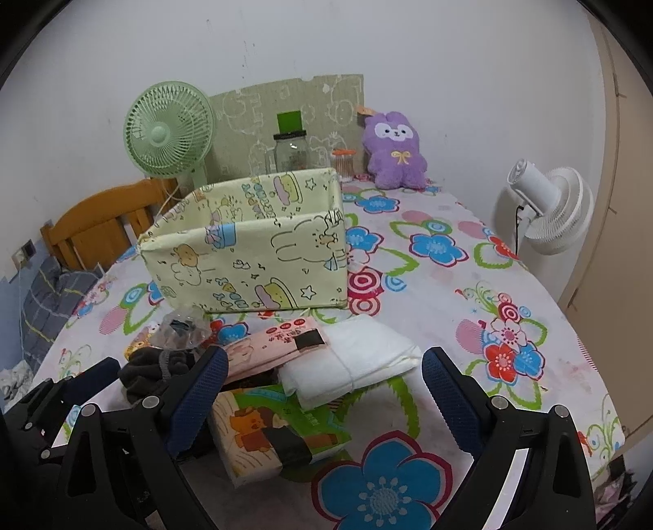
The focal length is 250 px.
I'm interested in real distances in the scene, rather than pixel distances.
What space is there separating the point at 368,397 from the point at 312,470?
0.066 metres

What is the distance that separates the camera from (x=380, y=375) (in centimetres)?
14.8

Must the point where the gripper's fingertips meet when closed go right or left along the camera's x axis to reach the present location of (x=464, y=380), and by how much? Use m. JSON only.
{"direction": "right", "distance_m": 0.051}

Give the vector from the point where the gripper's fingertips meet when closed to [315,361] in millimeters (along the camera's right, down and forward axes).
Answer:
(-7, 14, 20)

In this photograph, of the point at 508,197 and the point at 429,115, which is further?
the point at 508,197

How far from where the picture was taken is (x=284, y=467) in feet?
0.319

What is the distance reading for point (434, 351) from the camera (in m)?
0.100

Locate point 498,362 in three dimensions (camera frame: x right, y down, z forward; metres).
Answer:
(0.145, 0.069, 0.165)

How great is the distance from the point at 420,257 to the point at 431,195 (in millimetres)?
247

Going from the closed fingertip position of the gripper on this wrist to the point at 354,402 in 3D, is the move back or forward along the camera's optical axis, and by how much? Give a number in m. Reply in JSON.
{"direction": "forward", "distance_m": 0.032}

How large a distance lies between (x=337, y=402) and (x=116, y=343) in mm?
264

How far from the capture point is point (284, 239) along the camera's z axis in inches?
7.41

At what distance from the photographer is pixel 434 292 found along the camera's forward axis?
24.1cm

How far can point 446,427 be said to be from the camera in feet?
0.439

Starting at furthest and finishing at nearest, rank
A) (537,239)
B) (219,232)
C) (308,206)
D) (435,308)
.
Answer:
(537,239)
(308,206)
(435,308)
(219,232)

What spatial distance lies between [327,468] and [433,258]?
25.7cm

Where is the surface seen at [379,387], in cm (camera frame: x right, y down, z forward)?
(4.0, 7.9, 16.9)

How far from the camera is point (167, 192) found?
598mm

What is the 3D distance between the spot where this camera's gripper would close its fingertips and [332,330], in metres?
0.052

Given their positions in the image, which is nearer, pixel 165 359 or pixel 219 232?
pixel 165 359

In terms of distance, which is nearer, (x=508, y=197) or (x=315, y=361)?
(x=315, y=361)

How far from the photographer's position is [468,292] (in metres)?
0.235

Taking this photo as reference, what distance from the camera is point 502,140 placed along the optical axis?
534mm

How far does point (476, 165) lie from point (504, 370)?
0.677 metres

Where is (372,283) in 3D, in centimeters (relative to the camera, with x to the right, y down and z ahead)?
(5.1, 0.4, 26.4)

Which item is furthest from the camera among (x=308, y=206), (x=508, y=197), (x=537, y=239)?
(x=508, y=197)

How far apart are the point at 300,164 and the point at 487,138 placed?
0.558m
